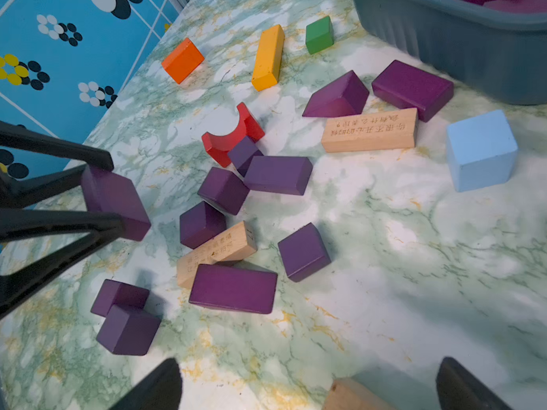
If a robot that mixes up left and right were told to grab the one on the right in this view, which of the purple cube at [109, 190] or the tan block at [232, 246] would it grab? the purple cube
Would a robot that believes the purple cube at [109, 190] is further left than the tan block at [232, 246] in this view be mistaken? no
